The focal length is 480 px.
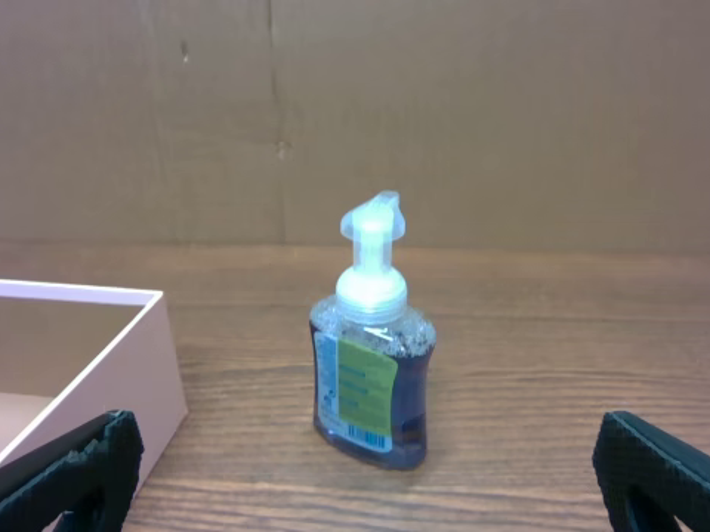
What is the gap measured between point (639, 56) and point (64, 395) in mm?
614

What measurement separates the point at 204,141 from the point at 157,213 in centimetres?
12.1

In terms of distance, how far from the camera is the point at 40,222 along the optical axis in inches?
25.18

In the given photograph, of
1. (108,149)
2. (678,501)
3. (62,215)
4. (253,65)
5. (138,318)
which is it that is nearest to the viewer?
(678,501)

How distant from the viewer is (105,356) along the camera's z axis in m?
0.255

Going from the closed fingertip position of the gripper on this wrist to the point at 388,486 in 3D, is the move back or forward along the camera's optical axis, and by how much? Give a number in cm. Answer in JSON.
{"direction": "forward", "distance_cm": 20.5}

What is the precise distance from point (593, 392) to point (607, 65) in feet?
1.208

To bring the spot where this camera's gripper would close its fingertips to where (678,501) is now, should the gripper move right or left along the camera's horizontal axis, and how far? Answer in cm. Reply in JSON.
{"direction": "right", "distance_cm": 4.7}

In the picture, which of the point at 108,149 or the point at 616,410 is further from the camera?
the point at 108,149

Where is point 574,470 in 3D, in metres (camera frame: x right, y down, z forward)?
(0.144, 0.134, 0.310)

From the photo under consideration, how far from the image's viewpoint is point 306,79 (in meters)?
0.547

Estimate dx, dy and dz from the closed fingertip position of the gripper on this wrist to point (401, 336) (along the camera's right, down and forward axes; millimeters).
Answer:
(26, 6, 182)

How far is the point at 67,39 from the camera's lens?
53.7 cm

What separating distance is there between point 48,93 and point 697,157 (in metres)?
0.778

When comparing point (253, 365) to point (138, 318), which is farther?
point (253, 365)

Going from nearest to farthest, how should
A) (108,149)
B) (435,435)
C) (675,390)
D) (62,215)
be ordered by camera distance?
(435,435)
(675,390)
(108,149)
(62,215)

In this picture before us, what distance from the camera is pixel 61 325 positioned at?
332 mm

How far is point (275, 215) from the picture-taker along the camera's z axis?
24.54 inches

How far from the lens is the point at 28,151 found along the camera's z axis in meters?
0.596

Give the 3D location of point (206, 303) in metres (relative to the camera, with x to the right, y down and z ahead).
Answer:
(-0.154, 0.039, 0.502)

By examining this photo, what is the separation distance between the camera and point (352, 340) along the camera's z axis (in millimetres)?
280

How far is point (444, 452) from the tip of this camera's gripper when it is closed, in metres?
0.254

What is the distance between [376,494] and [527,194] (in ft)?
1.412

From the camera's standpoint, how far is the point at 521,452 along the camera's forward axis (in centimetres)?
32.4

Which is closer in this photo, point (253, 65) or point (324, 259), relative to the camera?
point (253, 65)

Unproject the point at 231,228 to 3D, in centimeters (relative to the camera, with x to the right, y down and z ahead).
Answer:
(-16.2, -5.0, 63.4)

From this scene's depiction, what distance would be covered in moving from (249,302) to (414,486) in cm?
27.2
